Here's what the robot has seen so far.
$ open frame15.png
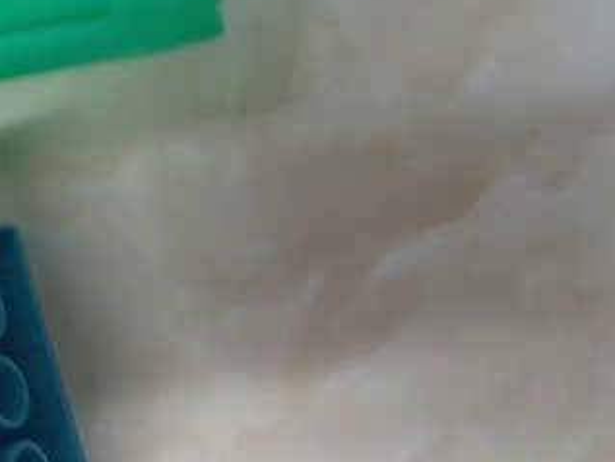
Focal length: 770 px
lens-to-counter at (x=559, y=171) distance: 137 mm.
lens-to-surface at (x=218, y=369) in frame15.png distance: 146 mm.
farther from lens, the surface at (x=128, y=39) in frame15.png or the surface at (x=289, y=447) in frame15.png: The surface at (x=289, y=447) in frame15.png.
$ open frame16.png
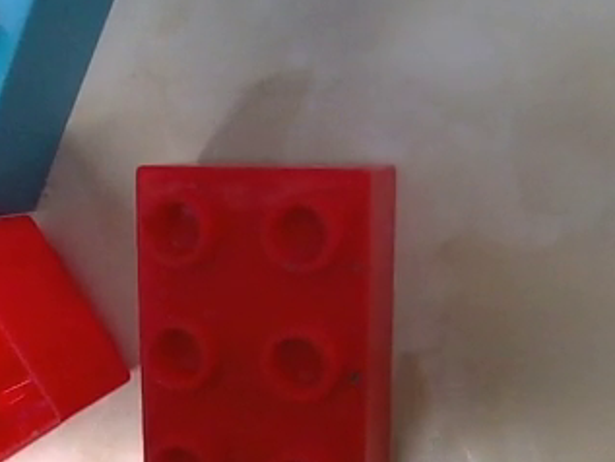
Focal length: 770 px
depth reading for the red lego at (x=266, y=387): 97 mm.
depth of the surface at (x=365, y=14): 109 mm.
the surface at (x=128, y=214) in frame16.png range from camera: 123 mm.
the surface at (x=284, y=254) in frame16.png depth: 94 mm.
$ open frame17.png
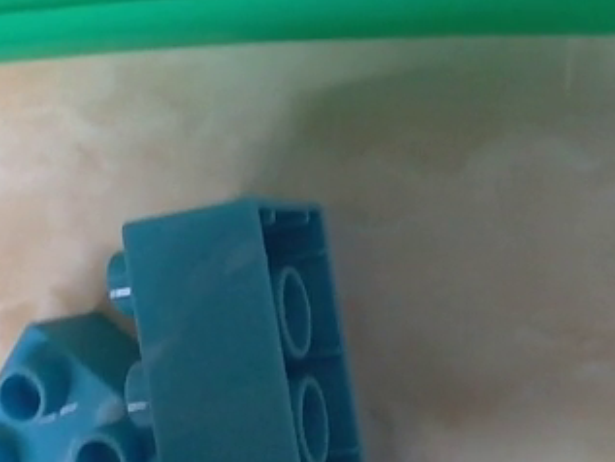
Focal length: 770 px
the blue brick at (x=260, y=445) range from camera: 95 mm.
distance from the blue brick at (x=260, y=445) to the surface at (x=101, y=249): 57 mm.
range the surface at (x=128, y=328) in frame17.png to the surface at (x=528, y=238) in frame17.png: 69 mm.
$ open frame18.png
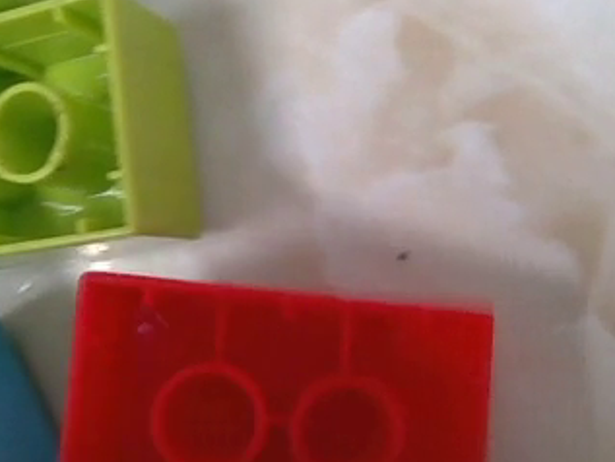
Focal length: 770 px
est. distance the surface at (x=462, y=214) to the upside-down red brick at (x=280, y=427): 39 mm.
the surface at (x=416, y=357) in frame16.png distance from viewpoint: 112 mm.
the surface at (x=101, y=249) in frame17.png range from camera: 136 mm.
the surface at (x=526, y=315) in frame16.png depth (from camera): 107 mm.
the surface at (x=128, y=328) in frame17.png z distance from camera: 134 mm.
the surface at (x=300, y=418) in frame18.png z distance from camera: 87 mm.
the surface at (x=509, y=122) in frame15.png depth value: 139 mm.
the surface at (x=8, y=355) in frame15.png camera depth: 144 mm.
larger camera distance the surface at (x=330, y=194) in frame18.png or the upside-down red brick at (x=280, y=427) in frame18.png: The surface at (x=330, y=194) in frame18.png.
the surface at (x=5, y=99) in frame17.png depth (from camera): 142 mm.
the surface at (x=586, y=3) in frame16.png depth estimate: 101 mm.
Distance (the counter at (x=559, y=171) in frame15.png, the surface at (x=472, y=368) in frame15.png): 39 mm.
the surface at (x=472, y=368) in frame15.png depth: 138 mm.
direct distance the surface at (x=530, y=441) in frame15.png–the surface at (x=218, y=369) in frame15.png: 59 mm.
